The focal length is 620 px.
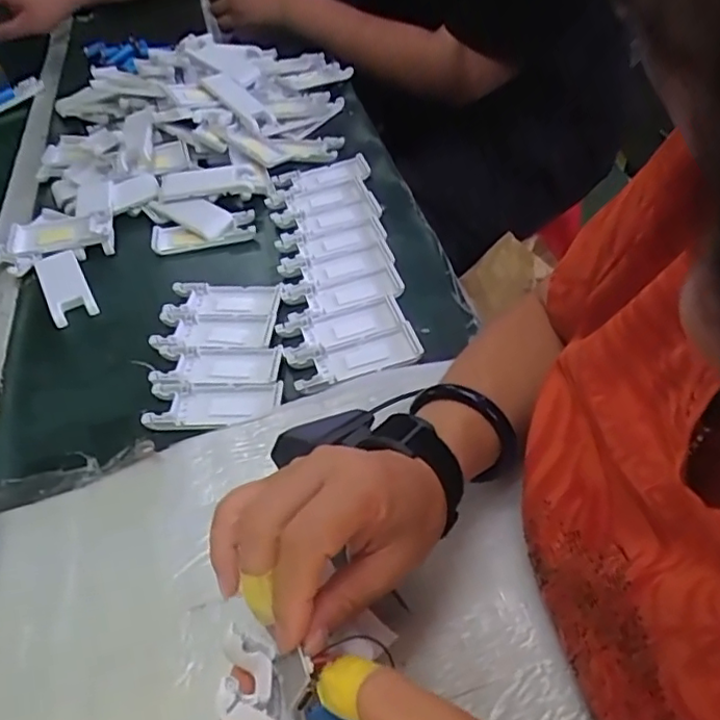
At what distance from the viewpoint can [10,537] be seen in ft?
1.36

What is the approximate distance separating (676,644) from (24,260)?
623 mm

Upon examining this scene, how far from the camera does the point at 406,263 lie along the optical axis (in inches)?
22.19

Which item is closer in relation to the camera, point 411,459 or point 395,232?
point 411,459

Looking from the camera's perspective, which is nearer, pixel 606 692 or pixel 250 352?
pixel 606 692

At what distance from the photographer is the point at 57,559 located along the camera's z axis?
40.0 centimetres

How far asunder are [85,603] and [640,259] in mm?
373

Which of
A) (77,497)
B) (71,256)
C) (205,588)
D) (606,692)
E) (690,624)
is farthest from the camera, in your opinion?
(71,256)

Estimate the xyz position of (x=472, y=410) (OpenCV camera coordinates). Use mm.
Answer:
(66, 29, 358)

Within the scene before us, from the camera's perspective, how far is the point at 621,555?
0.909ft

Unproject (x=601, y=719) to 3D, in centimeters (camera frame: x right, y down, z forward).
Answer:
(11.0, 16.4, 28.1)

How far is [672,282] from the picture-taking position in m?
0.28

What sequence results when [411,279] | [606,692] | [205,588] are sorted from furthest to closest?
[411,279]
[205,588]
[606,692]

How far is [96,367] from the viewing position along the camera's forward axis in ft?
1.68

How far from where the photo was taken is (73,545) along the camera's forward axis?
0.41 m

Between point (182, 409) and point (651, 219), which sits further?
point (182, 409)

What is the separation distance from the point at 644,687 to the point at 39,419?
0.45 meters

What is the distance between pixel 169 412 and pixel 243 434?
7.1 centimetres

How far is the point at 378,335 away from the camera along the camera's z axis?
51.3 cm

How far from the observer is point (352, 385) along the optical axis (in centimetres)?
46.4

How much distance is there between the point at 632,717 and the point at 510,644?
8.5 cm

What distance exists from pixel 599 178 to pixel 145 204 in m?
0.80

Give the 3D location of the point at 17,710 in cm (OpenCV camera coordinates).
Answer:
(-18.5, 18.9, 33.3)
